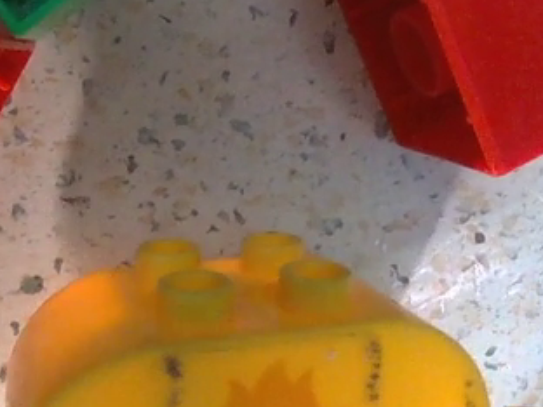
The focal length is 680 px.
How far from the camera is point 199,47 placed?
0.344 ft

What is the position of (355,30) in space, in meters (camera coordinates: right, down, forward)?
(0.013, -0.027, 0.106)

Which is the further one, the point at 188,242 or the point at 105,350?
the point at 188,242

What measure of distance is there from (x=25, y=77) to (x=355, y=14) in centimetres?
5.1

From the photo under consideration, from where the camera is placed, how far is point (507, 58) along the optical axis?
82 mm

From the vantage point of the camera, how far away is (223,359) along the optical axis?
2.92 inches

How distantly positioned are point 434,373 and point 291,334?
2.0 cm

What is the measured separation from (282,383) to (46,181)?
0.169 feet

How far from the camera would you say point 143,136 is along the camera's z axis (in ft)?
0.348

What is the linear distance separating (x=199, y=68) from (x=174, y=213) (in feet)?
0.077

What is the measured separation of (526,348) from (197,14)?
3.34 inches

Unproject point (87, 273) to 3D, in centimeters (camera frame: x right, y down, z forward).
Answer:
(-3.0, 1.1, 10.9)

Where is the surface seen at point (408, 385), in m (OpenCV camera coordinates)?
(0.016, 0.022, 0.082)

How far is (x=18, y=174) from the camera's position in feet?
0.339

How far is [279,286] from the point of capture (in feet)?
0.292

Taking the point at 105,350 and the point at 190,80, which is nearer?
the point at 105,350

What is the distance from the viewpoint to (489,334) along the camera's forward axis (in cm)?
12.6

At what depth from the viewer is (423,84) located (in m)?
0.089

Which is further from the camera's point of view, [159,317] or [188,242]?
[188,242]

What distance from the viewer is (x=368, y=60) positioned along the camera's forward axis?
10.7cm

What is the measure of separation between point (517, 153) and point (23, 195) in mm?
72
